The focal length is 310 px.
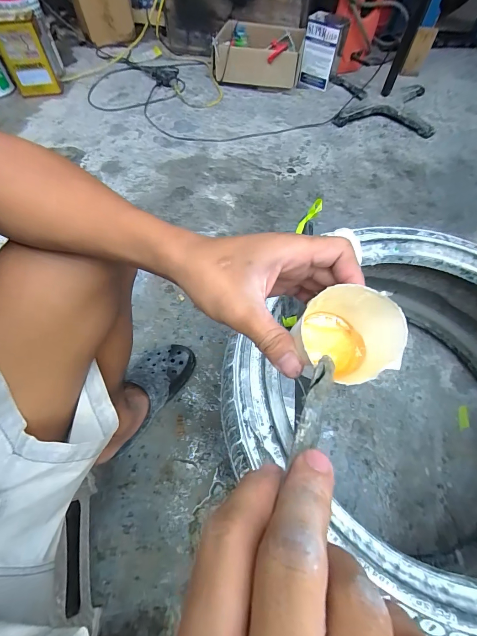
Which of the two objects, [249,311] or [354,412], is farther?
[354,412]

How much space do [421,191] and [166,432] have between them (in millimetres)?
1123

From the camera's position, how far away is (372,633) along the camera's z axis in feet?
0.290

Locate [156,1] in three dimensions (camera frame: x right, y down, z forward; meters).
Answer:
(-0.380, -1.457, 1.411)

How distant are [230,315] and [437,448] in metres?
0.677

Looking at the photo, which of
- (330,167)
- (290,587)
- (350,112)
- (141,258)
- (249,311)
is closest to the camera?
(290,587)

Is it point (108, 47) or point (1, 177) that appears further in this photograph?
point (108, 47)

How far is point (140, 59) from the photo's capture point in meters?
1.482

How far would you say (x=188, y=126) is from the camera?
1.203 metres

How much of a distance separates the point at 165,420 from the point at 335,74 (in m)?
1.657

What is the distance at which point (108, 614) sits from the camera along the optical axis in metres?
0.514

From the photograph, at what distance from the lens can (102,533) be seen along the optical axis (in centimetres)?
56.8

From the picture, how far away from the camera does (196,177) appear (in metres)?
1.050

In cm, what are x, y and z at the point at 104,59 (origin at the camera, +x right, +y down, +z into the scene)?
(-64.5, -124.7, 147.9)

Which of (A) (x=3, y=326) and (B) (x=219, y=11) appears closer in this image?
(A) (x=3, y=326)

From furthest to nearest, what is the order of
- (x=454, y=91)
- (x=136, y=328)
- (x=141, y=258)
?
(x=454, y=91)
(x=136, y=328)
(x=141, y=258)

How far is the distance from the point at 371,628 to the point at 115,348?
38.9cm

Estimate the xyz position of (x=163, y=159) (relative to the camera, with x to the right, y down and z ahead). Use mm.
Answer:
(-269, -566, 1097)

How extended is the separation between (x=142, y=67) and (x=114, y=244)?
5.134ft

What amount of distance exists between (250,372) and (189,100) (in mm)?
1317

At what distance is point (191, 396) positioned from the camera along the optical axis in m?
0.698

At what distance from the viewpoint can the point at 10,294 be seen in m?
0.281

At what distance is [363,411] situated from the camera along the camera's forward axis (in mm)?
690
